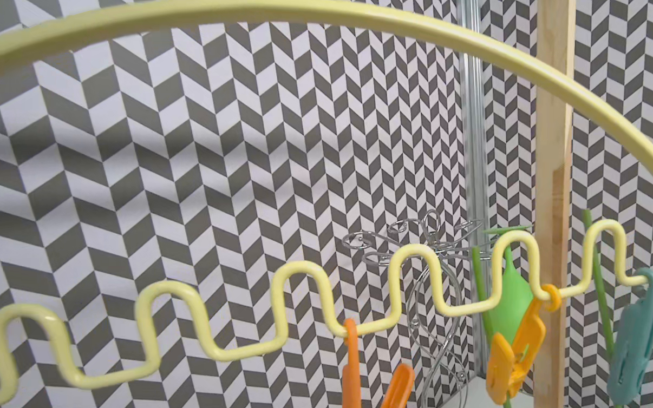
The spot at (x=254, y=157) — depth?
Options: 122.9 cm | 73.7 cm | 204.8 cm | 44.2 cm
44.2 cm
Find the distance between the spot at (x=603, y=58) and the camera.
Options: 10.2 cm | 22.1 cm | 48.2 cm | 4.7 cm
48.2 cm
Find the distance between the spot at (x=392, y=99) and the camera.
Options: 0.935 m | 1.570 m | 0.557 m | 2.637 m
0.557 m
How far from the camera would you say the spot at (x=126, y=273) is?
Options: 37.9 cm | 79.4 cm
37.9 cm
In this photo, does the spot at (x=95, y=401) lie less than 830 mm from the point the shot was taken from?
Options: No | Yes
Yes
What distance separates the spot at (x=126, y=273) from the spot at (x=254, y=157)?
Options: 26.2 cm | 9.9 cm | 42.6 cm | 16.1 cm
16.1 cm
